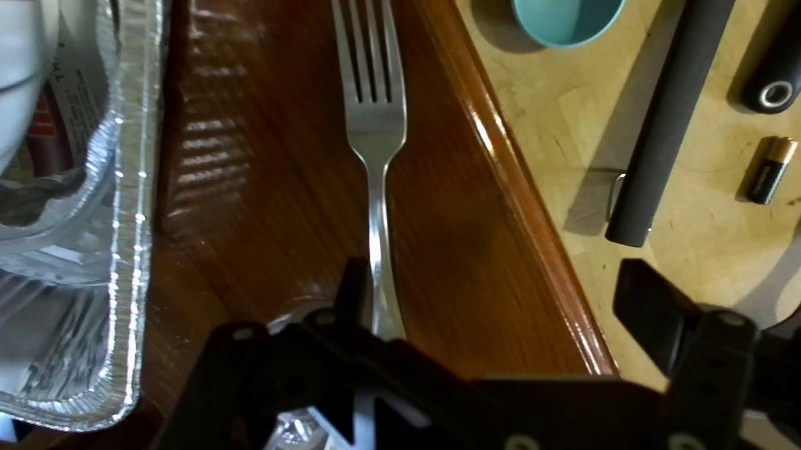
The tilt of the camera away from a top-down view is 23°.
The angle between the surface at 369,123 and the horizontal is 0°.
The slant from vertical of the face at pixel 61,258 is 82°.
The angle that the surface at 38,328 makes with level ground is 71°.
